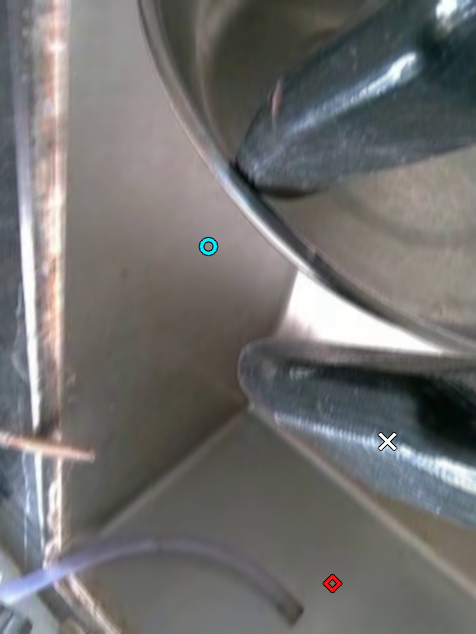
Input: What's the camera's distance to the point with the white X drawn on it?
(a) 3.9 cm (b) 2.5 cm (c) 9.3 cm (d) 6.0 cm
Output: d
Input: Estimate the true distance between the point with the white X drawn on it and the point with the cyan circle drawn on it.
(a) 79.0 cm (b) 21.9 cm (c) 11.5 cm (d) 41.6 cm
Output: b
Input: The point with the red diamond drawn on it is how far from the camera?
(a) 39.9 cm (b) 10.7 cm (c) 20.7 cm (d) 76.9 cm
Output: a
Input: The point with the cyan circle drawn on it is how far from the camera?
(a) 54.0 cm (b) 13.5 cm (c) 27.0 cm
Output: c
